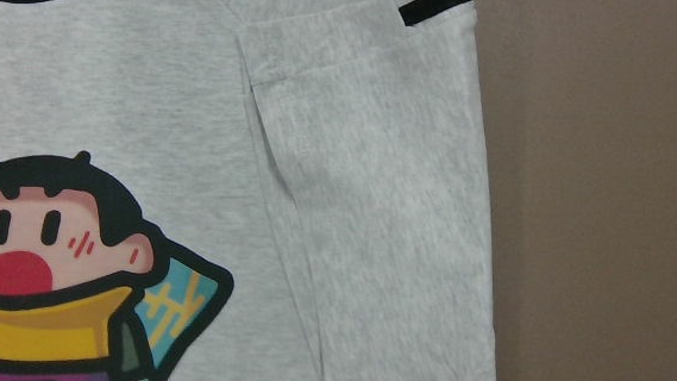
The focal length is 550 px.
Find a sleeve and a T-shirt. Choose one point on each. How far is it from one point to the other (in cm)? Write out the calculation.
Sleeve: at (369, 104), depth ~ 29.9 cm
T-shirt: at (234, 130), depth ~ 30.7 cm
Difference in the image plane ~ 7.6 cm
Depth difference = 30.7 - 29.9 = 0.8 cm
Straight-line distance = sqrt(difference in the image plane**2 + depth difference**2) = sqrt(7.6**2 + 0.8**2) = 7.6 cm
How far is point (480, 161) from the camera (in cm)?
28.2
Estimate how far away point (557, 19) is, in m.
0.309
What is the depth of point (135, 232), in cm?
30.2
